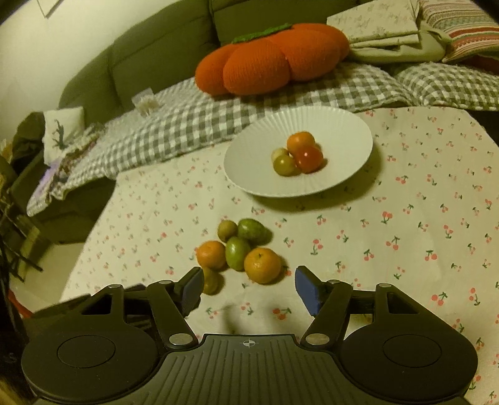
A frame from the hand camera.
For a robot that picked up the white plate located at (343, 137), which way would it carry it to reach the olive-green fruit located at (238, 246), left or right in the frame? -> left
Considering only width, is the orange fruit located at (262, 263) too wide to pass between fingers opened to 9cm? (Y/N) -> N
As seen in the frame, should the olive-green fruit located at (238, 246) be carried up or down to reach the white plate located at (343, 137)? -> up
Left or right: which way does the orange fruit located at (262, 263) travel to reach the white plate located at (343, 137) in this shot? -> right
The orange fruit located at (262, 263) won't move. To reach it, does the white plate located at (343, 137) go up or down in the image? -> down
